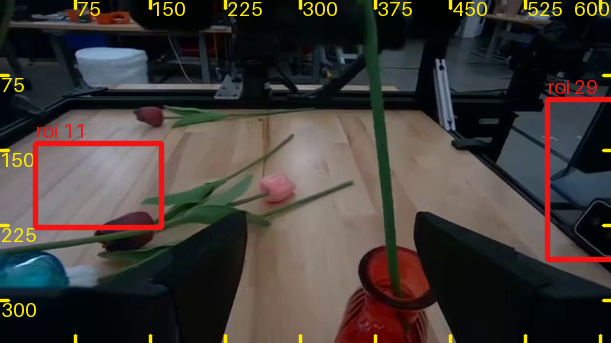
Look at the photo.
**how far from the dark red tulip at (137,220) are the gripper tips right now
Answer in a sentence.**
I estimate 10.2 in.

